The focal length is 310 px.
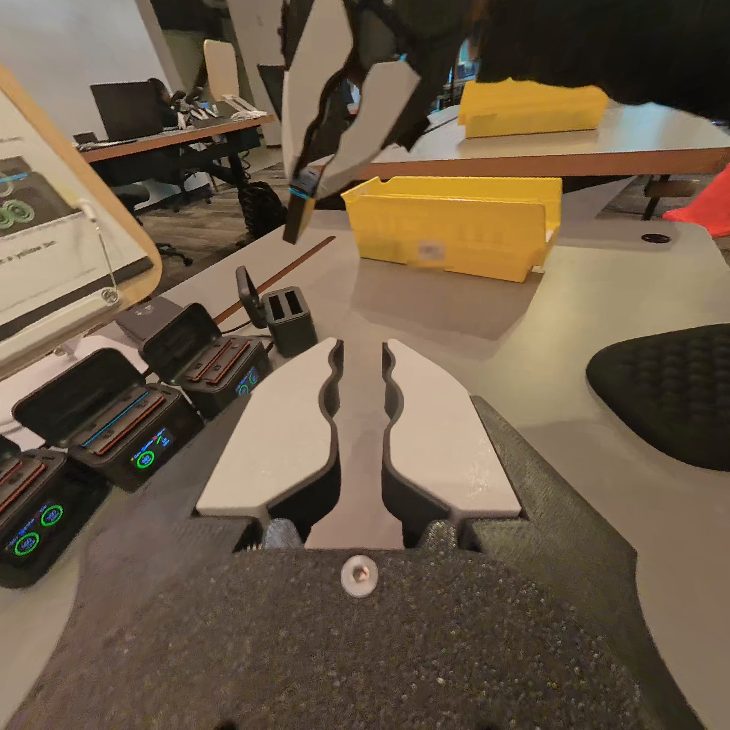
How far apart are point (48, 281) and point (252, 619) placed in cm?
34.8

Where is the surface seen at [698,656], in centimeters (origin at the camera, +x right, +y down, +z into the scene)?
(16.1, 14.1, 14.8)

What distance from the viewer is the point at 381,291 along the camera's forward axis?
0.441 metres

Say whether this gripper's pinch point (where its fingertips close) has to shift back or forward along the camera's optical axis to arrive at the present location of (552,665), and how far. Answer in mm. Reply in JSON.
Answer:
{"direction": "back", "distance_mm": 103}

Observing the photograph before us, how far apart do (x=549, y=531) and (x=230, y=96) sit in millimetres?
2482

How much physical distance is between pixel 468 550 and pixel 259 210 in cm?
269.3

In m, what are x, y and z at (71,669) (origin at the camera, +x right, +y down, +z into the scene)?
(-0.041, 0.042, 0.042)

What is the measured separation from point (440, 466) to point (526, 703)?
0.127 ft

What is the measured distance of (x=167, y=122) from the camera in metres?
1.864

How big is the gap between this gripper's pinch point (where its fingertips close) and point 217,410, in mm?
188

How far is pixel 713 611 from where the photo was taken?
159 mm

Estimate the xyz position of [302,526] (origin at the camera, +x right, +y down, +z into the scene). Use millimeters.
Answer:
(-15, 38, 72)

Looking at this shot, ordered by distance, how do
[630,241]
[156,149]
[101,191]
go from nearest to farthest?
[101,191]
[630,241]
[156,149]

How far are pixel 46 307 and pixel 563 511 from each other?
37.0cm

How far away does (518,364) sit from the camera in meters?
0.304

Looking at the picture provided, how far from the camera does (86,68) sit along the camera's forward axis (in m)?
3.217

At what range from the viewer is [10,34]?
2.760 metres

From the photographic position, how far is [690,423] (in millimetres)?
218

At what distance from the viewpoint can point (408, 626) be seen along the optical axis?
0.144ft

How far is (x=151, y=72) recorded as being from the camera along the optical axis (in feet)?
12.248

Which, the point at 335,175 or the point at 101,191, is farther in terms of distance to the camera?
the point at 101,191

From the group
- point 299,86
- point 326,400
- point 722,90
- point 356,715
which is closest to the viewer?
point 356,715

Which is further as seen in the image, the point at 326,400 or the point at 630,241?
the point at 630,241

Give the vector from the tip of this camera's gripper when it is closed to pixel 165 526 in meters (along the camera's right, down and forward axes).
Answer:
(-0.038, 0.040, -0.084)

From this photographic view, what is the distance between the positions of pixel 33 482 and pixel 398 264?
472 millimetres

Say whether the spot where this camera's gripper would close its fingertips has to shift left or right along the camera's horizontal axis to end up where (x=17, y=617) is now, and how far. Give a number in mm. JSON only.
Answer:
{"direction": "left", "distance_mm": 218}

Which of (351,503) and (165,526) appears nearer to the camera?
(165,526)
